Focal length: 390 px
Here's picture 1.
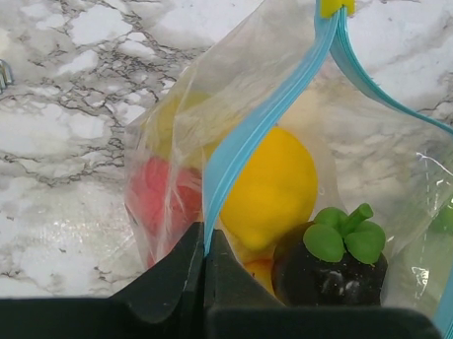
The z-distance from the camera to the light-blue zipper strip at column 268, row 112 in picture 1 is 13 centimeters.
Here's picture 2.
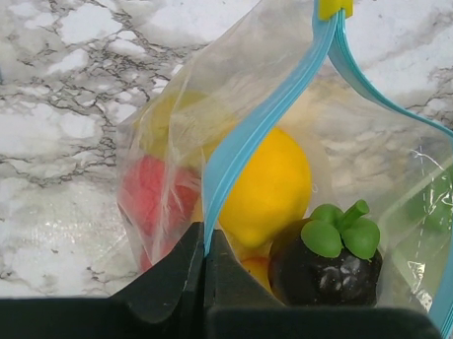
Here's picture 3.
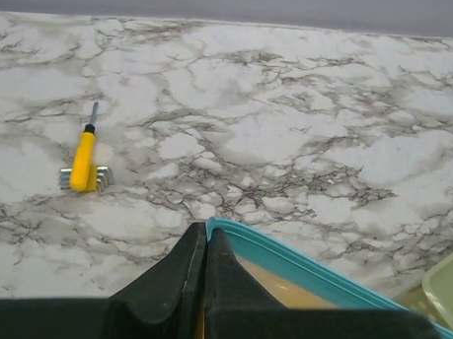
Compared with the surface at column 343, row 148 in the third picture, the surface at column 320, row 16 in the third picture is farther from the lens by 13 centimeters.
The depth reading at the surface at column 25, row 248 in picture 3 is 40 centimeters.
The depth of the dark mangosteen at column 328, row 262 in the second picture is 20 centimeters.
